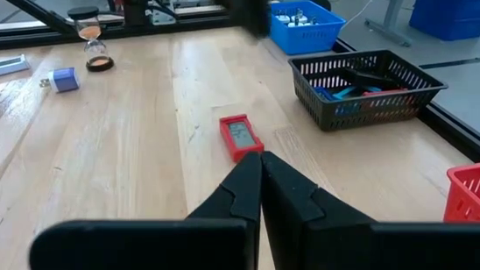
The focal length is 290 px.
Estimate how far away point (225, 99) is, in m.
0.41
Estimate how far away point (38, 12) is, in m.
0.56
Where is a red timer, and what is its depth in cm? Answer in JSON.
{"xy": [243, 143], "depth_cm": 32.4}
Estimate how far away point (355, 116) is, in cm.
32.8
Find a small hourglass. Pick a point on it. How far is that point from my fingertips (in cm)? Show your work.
Where the fingertips would meet: at (258, 161), depth ≈ 10.9 cm
Small hourglass: at (84, 15), depth ≈ 43.7 cm
Forward = object depth - fingertip depth = 43.7 - 10.9 = 32.8 cm
Right of the fingertips ≈ -23.7 cm
Down from the fingertips ≈ -16.9 cm
Distance = √(forward² + right² + down²) = √(32.8² + (-23.7)² + (-16.9)²) = 43.9 cm
